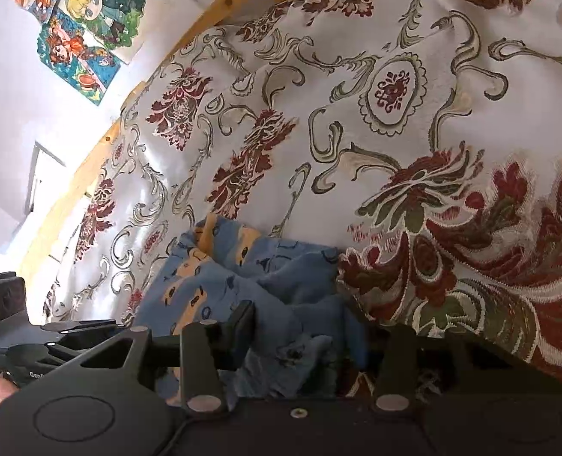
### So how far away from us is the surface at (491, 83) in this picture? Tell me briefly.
About 13.9 centimetres.

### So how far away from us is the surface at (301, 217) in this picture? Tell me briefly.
About 22.6 centimetres.

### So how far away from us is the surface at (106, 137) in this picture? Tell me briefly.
About 76.4 centimetres.

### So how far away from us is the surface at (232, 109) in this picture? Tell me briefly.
About 45.4 centimetres.

